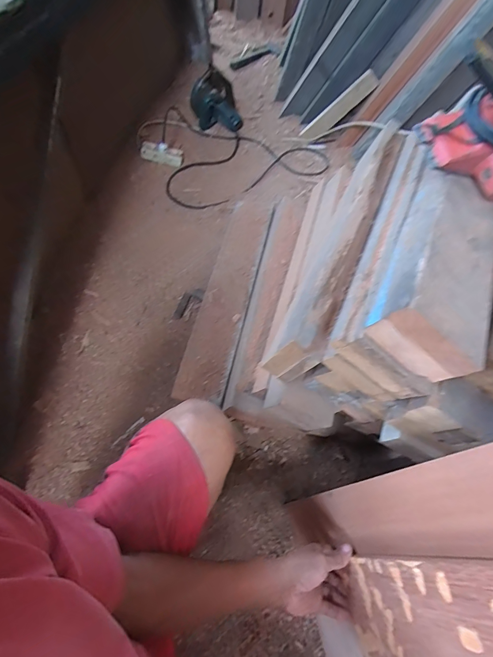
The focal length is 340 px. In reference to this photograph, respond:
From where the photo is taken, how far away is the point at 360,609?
0.507 metres

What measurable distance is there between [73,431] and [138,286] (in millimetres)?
473

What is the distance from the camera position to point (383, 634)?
0.460m

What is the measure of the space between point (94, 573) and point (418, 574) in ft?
1.160

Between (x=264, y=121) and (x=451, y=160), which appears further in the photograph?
(x=264, y=121)

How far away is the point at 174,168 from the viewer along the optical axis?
1378 mm

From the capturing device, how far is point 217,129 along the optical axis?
1531 mm

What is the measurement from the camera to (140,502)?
0.420 m

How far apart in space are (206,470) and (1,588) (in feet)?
0.850

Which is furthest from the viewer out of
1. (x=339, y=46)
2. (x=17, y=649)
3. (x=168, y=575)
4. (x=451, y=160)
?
(x=339, y=46)

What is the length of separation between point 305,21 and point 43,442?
1834mm

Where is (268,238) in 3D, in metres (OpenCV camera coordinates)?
(0.066, -0.267, 1.010)

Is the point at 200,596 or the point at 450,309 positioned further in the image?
the point at 200,596

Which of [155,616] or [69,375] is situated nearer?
[155,616]

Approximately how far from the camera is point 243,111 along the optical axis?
5.164 feet

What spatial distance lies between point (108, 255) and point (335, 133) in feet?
3.522

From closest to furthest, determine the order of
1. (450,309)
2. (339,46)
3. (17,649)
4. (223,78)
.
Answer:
(17,649) → (450,309) → (339,46) → (223,78)

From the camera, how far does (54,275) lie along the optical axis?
100.2 cm

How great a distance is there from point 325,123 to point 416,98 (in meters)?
0.350

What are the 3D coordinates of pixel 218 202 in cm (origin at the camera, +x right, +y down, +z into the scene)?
(-10.4, -47.5, 128.1)

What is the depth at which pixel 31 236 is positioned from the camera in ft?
3.031

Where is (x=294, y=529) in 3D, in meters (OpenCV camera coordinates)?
(0.108, 0.451, 0.767)

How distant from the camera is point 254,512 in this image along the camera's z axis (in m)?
0.783
